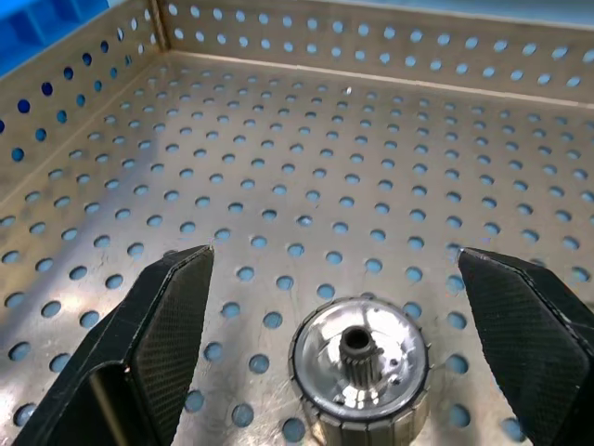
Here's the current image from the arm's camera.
depth reading for the surface at x=260, y=125: 20cm
pixel of the metal roller: x=359, y=371
viewer distance to the surface at x=380, y=182: 17cm
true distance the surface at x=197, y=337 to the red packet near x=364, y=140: no red packet visible
